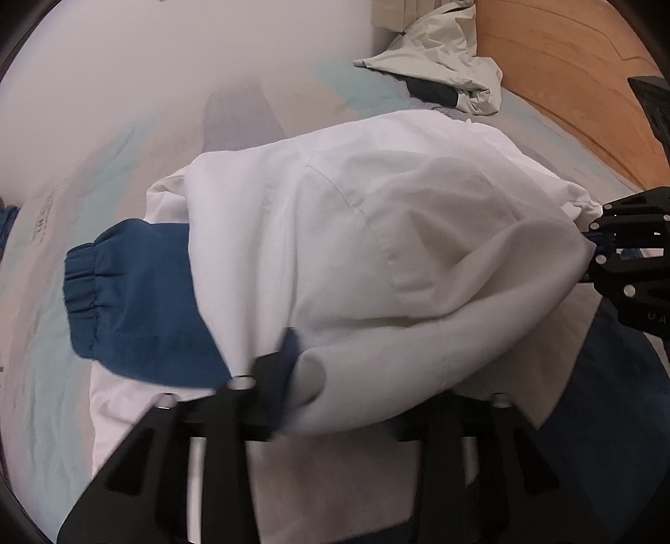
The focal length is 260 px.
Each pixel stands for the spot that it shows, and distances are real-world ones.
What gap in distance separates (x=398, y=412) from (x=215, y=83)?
2.717 feet

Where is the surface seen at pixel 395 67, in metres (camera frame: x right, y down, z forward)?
(0.159, -0.559, 0.502)

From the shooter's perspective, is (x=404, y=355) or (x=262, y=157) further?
(x=262, y=157)

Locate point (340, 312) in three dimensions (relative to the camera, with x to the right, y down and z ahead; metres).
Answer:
(0.002, 0.015, 0.113)

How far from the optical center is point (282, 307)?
132mm

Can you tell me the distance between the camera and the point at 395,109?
1.375ft

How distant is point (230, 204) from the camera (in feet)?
0.564

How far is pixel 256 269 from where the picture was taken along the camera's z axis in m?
0.150

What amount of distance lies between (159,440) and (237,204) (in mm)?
160

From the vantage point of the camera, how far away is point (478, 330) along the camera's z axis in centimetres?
8.3

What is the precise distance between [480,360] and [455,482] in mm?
50

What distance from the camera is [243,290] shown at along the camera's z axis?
0.456ft

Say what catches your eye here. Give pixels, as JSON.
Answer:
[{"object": "white-and-blue jacket", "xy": [377, 234]}, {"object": "wooden headboard", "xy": [565, 75]}, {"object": "striped bedsheet", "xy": [105, 176]}]

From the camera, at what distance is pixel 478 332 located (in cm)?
8.2

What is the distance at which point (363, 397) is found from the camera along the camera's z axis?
0.073 metres

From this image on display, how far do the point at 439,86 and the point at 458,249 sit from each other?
1.868 ft

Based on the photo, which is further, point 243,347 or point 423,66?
point 423,66

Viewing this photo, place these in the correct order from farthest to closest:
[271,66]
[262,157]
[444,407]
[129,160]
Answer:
[271,66] → [129,160] → [262,157] → [444,407]
